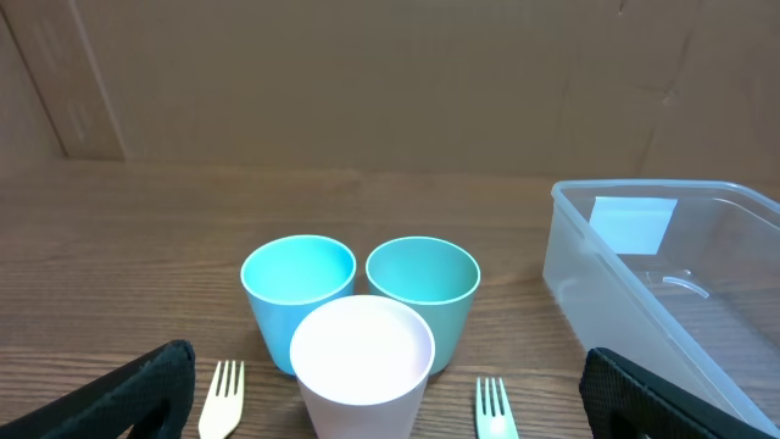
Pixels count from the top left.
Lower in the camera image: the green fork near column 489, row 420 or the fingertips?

the green fork near column 489, row 420

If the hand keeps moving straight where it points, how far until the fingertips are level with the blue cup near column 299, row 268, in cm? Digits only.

18.5

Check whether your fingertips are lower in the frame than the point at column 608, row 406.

nope

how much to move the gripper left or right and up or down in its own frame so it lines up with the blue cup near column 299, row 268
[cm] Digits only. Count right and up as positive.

(-7.0, -9.4)

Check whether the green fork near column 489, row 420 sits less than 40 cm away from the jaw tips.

yep

